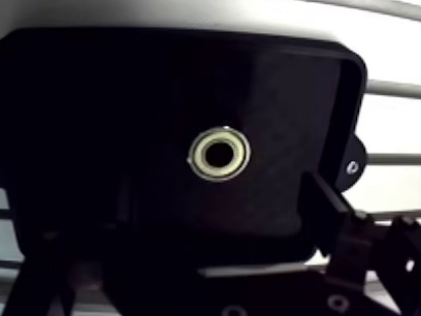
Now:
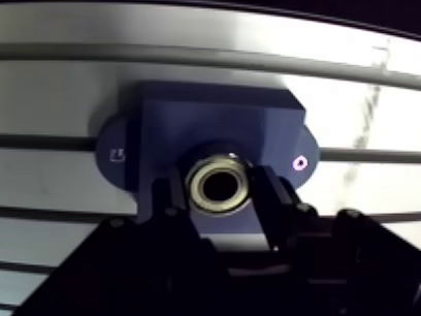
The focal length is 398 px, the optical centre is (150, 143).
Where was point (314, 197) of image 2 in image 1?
out of view
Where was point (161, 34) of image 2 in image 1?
out of view
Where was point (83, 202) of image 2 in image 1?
out of view
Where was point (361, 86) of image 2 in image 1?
out of view
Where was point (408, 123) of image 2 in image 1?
out of view
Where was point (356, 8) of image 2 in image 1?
out of view
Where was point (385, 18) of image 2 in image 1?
out of view
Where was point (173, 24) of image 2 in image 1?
out of view
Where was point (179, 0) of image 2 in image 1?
out of view
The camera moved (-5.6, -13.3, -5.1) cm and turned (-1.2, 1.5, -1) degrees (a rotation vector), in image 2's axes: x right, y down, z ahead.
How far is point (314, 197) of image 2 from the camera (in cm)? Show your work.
In image 1: out of view, so can't triangulate
Depth ≈ 22.6 cm
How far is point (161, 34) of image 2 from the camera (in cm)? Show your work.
In image 1: out of view, so can't triangulate
Depth ≈ 17.8 cm
